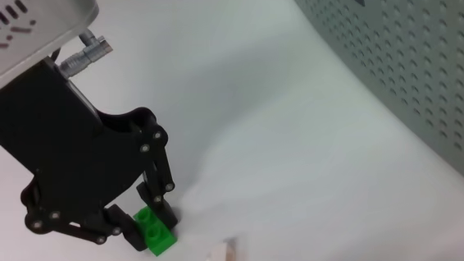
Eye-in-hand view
The longest visible dimension of the green block located at <159, 239> is 3.0 cm.
